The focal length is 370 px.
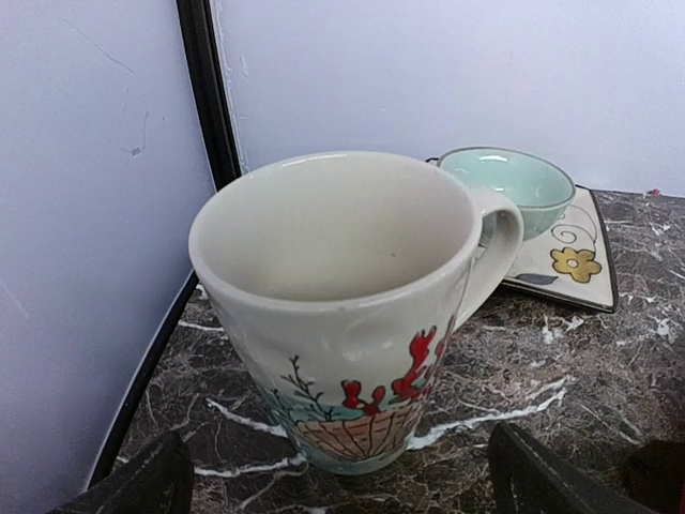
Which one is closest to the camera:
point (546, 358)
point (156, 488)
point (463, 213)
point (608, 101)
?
point (156, 488)

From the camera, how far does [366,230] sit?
0.153m

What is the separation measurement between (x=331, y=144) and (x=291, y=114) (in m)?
0.063

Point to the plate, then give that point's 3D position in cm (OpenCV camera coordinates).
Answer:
[583,257], at (22.0, -0.1, 27.1)

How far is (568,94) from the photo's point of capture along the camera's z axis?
36.4cm

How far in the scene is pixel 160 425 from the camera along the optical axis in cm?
19.7

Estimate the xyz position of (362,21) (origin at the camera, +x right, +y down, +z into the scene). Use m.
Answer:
(0.033, -0.266, 0.355)

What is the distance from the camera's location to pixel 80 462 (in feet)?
0.627

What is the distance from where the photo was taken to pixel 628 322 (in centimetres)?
22.3

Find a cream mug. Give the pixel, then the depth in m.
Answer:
[343, 311], 0.080 m

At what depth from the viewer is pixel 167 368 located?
0.235 meters

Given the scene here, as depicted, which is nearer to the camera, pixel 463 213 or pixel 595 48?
pixel 463 213

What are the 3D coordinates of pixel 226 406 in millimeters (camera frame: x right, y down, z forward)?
(-66, 92, 209)

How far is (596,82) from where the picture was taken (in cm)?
34.6

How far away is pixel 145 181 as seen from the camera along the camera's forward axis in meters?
0.306

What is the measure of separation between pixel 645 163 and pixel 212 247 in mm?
587

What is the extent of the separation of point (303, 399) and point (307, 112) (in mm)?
387

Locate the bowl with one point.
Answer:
(503, 182)

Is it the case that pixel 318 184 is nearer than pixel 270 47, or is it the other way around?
pixel 318 184

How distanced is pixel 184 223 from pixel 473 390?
32.8 centimetres
